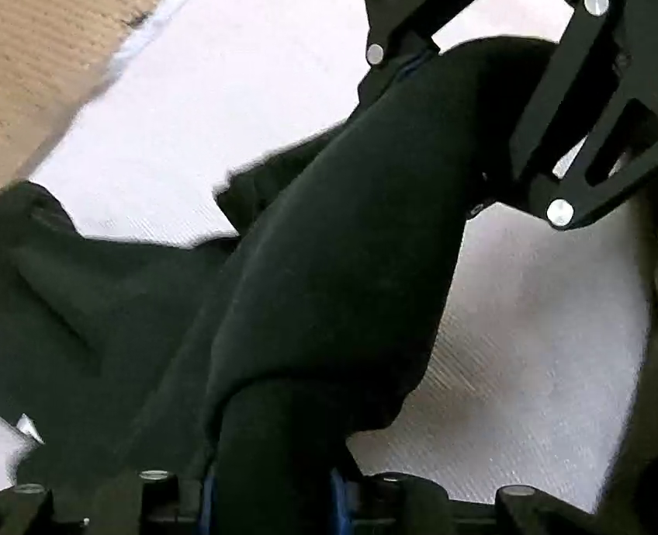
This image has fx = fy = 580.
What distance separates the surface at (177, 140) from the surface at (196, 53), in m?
Roughly 0.155 metres in a straight line.
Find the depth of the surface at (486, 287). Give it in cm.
33.3 centimetres.
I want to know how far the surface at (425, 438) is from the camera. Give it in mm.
It's 285 millimetres away.
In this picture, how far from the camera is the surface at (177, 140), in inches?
20.7 inches, roughly.
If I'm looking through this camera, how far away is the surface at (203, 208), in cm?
Around 45.1 centimetres.
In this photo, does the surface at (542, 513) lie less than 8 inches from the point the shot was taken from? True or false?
true
